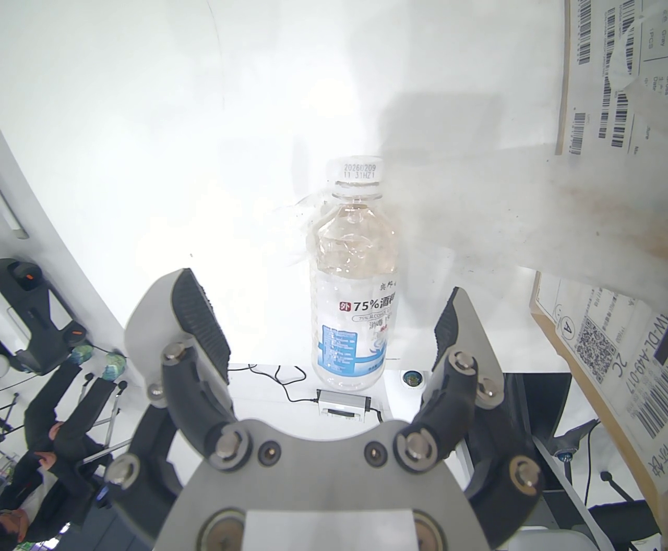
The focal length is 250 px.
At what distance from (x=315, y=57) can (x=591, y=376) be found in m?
0.252

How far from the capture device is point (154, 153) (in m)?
0.200

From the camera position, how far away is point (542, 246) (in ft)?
0.573

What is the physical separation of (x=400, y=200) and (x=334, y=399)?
122.8cm

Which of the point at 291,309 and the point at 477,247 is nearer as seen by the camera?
the point at 477,247

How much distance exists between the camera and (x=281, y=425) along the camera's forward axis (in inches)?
59.89

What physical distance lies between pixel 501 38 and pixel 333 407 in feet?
4.433

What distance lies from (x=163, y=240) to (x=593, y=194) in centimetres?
33.2

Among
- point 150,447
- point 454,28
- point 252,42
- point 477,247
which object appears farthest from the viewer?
point 477,247

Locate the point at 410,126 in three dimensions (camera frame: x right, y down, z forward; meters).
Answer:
(0.055, -0.097, 0.156)

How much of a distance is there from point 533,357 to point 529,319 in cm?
4.9

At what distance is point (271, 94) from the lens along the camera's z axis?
16.2 cm

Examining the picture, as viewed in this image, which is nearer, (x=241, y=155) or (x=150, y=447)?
(x=150, y=447)

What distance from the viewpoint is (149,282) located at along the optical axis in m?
0.284

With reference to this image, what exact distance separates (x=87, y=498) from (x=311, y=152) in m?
2.337

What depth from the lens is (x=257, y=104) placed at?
16.7 cm

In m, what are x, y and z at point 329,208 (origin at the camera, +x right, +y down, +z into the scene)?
(0.004, -0.053, 0.195)

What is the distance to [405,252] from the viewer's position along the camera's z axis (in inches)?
7.92

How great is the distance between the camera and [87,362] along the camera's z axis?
1740mm

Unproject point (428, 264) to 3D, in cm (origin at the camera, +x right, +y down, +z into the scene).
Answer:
(8.5, -1.1, 20.2)

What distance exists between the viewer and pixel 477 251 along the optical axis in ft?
0.620

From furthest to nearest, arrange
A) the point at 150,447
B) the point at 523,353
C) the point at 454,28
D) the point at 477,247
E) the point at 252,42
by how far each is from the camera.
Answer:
the point at 523,353, the point at 477,247, the point at 252,42, the point at 454,28, the point at 150,447

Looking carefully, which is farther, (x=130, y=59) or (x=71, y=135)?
(x=71, y=135)
